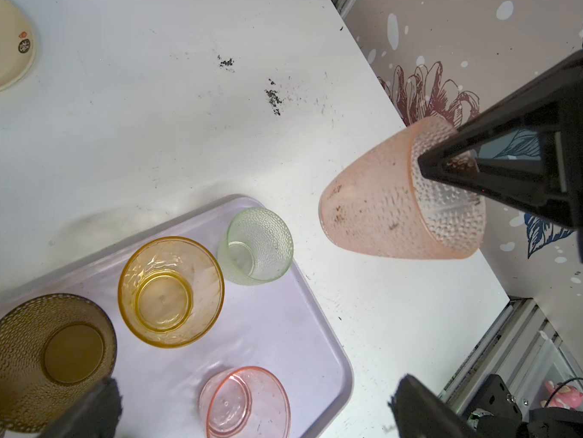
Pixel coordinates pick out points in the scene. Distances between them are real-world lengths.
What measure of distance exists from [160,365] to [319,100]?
46.2cm

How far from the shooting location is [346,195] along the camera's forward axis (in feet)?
0.628

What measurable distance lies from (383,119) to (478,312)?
0.372 meters

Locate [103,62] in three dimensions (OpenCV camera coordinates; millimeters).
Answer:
(-247, -192, 354)

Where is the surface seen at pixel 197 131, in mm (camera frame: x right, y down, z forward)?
(-132, -114, 389)

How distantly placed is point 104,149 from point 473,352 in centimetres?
61.7

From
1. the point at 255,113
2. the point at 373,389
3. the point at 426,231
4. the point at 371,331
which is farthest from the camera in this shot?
the point at 255,113

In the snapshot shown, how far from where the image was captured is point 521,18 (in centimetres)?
50.8

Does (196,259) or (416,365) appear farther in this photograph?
(416,365)

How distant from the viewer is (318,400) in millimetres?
347

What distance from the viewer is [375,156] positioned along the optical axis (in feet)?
0.575

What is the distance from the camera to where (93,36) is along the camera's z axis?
358mm

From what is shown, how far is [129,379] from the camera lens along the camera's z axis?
10.18 inches

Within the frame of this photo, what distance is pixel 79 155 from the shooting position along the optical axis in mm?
303

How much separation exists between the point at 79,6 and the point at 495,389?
79.9cm

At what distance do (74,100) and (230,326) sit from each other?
0.313m

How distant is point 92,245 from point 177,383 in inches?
6.34

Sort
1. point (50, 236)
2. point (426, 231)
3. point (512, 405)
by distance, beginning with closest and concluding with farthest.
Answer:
point (426, 231)
point (50, 236)
point (512, 405)

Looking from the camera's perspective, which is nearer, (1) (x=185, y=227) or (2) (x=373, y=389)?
(1) (x=185, y=227)

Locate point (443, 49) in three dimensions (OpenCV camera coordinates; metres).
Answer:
(0.285, -0.301, 0.599)

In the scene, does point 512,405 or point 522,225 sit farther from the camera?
point 522,225

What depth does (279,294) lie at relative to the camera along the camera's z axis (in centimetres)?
36.7

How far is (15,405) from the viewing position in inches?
6.59
